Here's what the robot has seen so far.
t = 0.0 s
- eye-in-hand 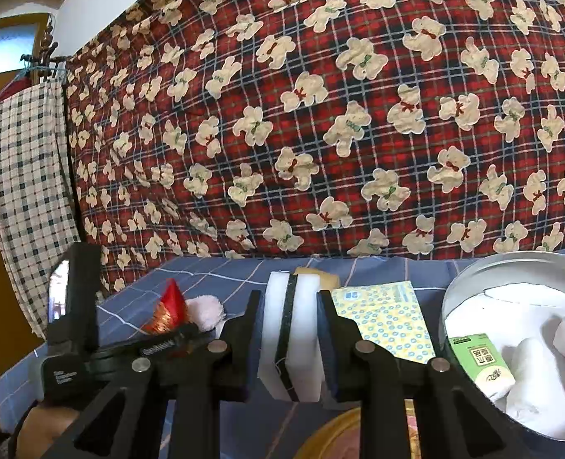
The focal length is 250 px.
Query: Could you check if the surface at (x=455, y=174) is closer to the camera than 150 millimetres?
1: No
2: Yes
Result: 1
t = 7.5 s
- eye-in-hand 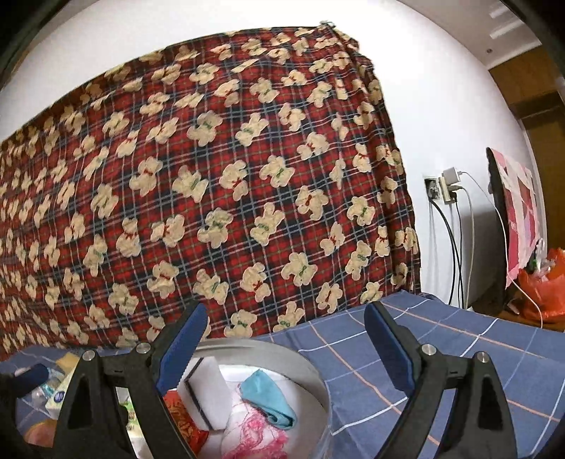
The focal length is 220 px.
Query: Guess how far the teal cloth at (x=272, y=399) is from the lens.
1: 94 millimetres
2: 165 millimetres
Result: 2
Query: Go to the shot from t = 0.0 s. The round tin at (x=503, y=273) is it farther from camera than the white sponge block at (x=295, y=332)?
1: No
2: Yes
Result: 2
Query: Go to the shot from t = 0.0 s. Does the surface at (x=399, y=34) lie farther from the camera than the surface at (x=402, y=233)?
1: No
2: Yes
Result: 1
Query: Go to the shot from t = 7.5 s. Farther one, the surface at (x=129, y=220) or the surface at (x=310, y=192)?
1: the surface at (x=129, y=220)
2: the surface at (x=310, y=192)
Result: 2
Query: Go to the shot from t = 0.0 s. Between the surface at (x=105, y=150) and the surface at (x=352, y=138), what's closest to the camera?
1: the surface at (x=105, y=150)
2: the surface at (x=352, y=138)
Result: 2
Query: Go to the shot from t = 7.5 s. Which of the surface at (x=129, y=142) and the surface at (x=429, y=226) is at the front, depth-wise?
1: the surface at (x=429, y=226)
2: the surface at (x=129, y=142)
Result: 2
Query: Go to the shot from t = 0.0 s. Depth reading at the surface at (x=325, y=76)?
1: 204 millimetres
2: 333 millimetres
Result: 2
